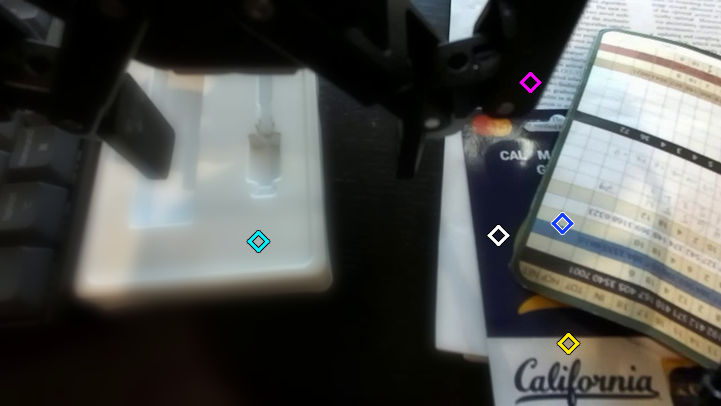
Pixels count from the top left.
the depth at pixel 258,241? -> 6.2 inches.
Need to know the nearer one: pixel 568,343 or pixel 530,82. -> Pixel 530,82.
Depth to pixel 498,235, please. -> 6.7 inches.
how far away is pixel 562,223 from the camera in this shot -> 6.5 inches.
